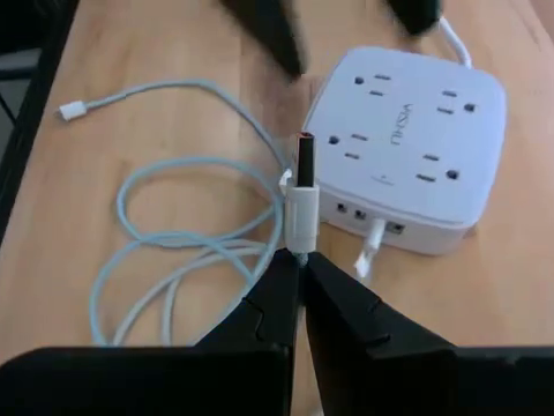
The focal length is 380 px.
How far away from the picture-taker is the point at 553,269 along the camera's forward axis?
203 mm

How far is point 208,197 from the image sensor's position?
0.240 metres

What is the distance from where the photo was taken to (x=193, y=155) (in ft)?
0.839

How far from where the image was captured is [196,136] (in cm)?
26.3

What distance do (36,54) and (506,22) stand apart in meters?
1.834

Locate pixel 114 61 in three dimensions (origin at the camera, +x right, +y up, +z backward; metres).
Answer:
(-0.134, 0.120, -0.304)

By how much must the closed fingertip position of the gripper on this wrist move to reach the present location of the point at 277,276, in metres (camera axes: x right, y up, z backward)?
(-0.009, 0.002, 0.023)

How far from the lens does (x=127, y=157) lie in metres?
0.260

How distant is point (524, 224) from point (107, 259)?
24.6 cm

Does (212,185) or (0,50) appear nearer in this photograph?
(212,185)

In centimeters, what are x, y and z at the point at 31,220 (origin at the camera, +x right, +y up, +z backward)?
(-16.2, -0.8, -24.3)

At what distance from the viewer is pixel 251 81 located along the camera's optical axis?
0.924 ft

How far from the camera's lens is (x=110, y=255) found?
0.747ft

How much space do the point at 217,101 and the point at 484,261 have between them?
8.03 inches

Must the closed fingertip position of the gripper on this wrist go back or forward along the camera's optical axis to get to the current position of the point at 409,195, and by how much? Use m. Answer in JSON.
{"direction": "forward", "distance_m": 0.075}

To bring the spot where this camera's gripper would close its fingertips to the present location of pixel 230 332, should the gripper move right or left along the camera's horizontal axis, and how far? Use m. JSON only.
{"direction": "left", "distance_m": 0.017}

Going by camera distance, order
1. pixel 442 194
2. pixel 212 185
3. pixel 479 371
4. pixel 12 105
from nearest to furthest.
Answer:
pixel 479 371 < pixel 442 194 < pixel 212 185 < pixel 12 105

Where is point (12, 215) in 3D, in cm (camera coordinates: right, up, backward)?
(-17.7, -0.5, -24.6)

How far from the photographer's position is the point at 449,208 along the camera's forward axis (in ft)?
0.589

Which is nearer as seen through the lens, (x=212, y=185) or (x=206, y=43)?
(x=212, y=185)

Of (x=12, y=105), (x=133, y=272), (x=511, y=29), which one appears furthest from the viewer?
(x=12, y=105)

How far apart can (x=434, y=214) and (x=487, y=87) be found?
9.0 centimetres

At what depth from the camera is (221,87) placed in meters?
0.281

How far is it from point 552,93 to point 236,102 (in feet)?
0.716

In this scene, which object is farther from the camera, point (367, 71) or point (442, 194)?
point (367, 71)

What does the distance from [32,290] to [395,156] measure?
223 mm

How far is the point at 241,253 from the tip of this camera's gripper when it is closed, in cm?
11.5
